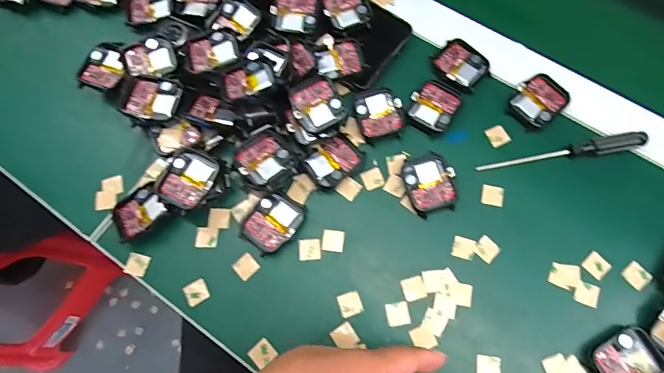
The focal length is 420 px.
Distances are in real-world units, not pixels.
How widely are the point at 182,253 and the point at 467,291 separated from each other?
215 mm

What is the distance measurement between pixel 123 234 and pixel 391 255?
20.0cm

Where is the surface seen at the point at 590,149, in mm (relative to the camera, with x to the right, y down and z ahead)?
(201, -29, 311)

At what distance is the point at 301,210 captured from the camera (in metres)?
0.323

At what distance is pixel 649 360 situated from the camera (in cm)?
27.1

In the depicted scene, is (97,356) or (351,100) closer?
(351,100)

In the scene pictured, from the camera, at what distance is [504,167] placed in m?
0.324

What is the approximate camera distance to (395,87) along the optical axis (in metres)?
0.341

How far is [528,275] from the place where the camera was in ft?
0.978

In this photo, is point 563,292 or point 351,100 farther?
point 351,100

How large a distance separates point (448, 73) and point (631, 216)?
0.178 m

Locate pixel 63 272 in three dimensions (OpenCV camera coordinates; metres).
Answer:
(-0.708, 0.226, 1.157)

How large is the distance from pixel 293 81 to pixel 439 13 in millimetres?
154

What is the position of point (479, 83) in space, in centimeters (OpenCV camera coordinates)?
(12.4, -8.7, 34.1)

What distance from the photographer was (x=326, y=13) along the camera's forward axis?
1.153ft

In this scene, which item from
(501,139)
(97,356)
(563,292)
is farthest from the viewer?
(97,356)

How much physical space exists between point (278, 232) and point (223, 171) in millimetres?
68

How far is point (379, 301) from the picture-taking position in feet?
0.989

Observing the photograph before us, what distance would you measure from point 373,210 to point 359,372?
129mm

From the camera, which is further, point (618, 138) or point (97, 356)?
point (97, 356)

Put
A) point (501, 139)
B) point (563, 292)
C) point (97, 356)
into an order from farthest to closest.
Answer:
point (97, 356) > point (501, 139) > point (563, 292)

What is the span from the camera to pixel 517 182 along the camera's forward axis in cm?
32.0

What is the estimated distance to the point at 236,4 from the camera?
1.195 ft
